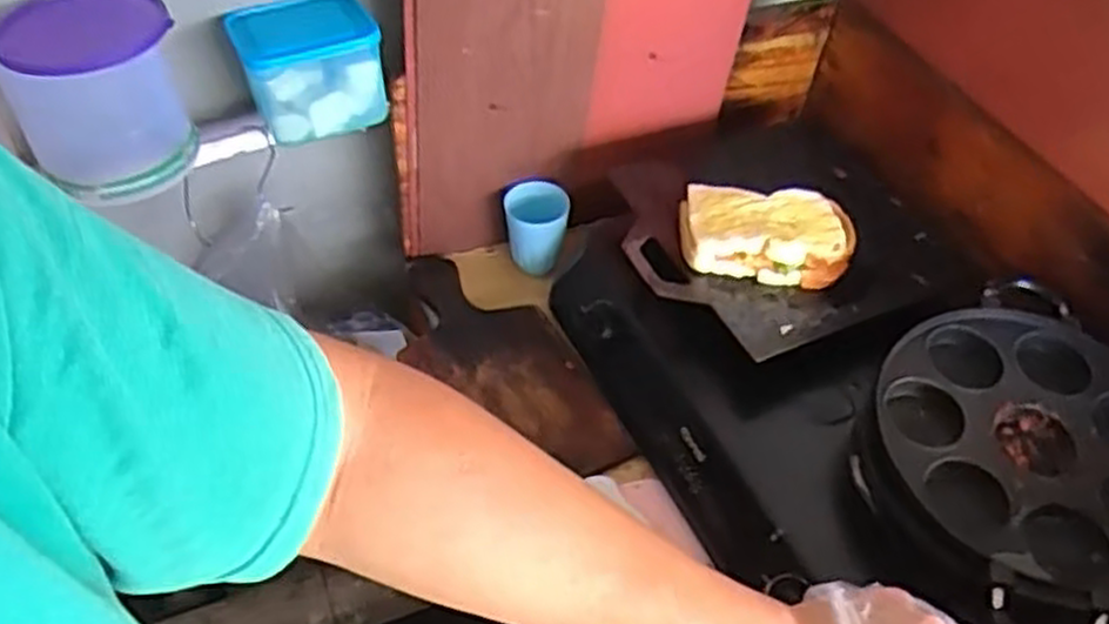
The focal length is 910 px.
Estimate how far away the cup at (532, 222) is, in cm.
108.9
